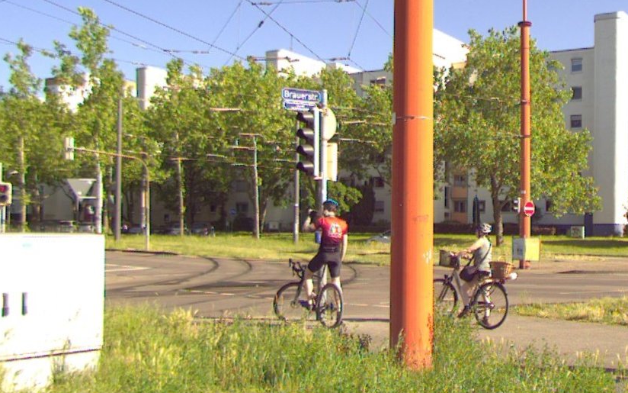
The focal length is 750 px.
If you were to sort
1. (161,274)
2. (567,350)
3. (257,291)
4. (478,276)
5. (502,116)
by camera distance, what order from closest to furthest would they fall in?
(567,350)
(478,276)
(257,291)
(161,274)
(502,116)

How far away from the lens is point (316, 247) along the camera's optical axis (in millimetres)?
11952

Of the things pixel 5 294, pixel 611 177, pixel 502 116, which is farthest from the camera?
pixel 611 177

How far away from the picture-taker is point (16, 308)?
7.35 metres

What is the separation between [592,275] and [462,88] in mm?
33732

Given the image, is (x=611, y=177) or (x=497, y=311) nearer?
(x=497, y=311)

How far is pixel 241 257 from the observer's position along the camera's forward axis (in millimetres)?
35193

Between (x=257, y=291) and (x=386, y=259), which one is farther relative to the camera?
(x=257, y=291)

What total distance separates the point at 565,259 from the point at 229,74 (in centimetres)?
3146

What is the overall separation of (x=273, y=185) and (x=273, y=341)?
227ft

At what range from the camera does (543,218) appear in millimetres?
74904

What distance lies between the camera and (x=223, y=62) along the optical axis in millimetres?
65861

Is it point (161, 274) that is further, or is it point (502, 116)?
point (502, 116)

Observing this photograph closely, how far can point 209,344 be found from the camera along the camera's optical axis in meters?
8.52

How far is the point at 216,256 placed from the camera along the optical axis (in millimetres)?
35491

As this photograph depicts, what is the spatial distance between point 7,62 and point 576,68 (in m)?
50.1

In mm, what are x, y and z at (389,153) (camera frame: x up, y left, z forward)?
(417, -778, 7627)

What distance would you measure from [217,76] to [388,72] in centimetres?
5885

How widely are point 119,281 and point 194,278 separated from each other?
209 centimetres

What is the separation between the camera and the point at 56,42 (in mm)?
48444

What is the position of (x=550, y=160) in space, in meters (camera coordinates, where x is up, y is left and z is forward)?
(2.71, -18.37, 56.25)

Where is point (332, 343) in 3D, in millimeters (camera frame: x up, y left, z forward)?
(-1612, -234, 8666)

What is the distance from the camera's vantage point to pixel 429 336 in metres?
7.74
